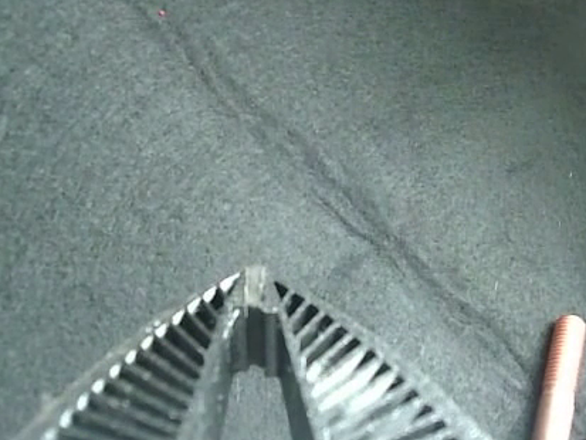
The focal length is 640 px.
What's the camera depth reading for the spot at pixel [41, 337]? No need to be exact. Around 0.15 metres.
closer one? the spot at pixel [535, 189] / the bolt near [556, 388] The bolt near [556, 388].
Report the depth value at the spot at pixel [7, 368]. No need to be exact. Around 0.14 metres.
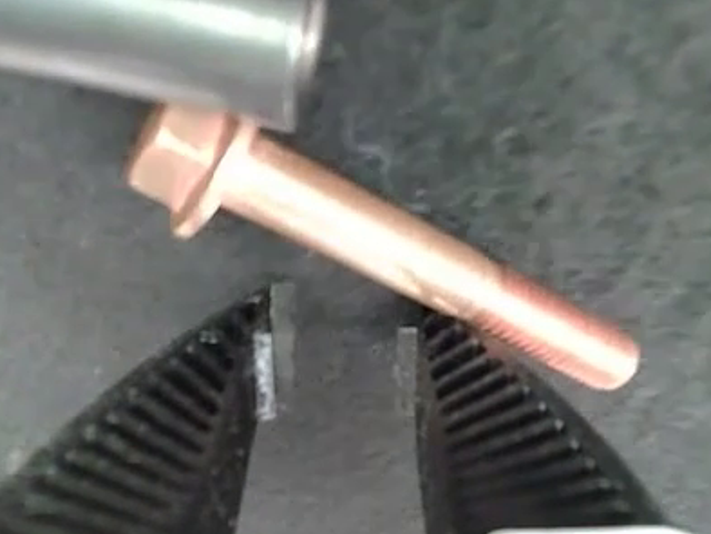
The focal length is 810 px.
What's the camera depth reading for the spot at pixel [639, 243]? No need to be exact. Around 0.12 metres.
closer one? the spot at pixel [190, 53] / the spot at pixel [692, 330] The spot at pixel [190, 53].
Report the depth value at the bolt near [373, 250]. No need to be exact. Around 0.12 metres.
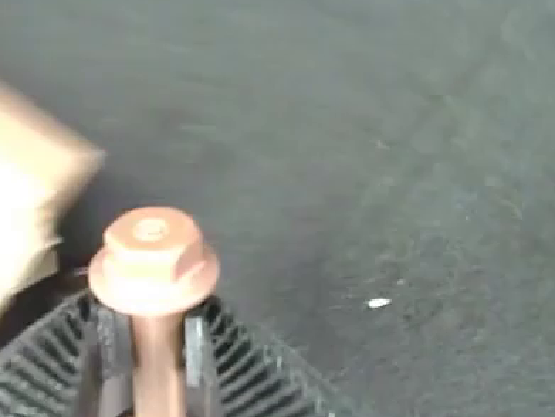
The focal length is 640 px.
What's the camera depth reading for the spot at pixel [0, 117]? No need to be exact. Around 0.13 metres.
closer one? the bolt near [151, 273] / the spot at pixel [393, 40] The bolt near [151, 273].
Report the depth value at the spot at pixel [481, 78]. No need to be exact. Around 0.14 metres.
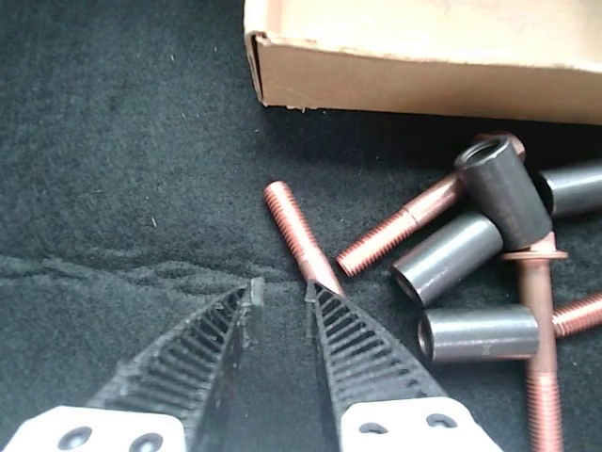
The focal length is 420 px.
What's the camera depth reading for the tilted sleeve near [504, 188]? No need to be exact. Around 0.13 metres.
Report the depth value at the spot at pixel [224, 69]. No need to be exact. Around 0.16 metres.
